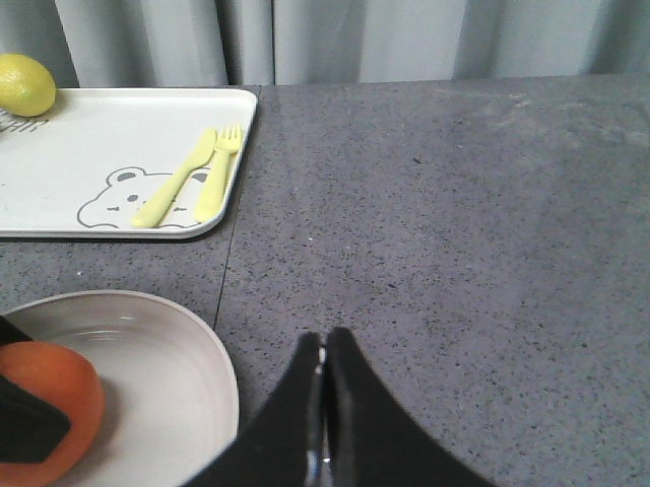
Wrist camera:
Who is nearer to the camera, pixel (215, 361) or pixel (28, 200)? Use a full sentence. Comparing pixel (215, 361) and pixel (28, 200), the smaller distance from the camera belongs to pixel (215, 361).
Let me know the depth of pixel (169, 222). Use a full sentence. From the lens, pixel (169, 222) is about 41.6 centimeters away.
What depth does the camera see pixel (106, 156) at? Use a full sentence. Pixel (106, 156) appears at a camera distance of 50.2 centimeters.
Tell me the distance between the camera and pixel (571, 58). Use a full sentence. The camera depth at pixel (571, 58) is 64.3 centimeters.
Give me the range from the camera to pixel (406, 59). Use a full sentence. Pixel (406, 59) appears at a camera distance of 64.6 centimeters.
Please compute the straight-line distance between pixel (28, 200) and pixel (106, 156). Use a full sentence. Pixel (28, 200) and pixel (106, 156) sit about 8.5 centimeters from each other.
